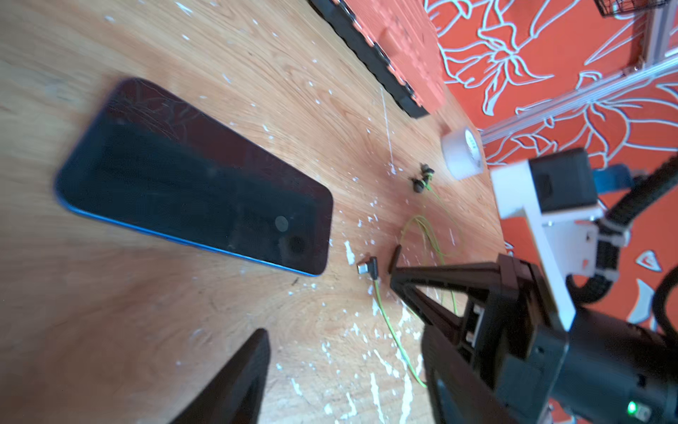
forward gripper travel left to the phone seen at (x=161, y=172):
5.4 centimetres.
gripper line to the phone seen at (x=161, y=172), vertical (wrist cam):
4.7 centimetres up.
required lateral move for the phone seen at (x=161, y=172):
Left.
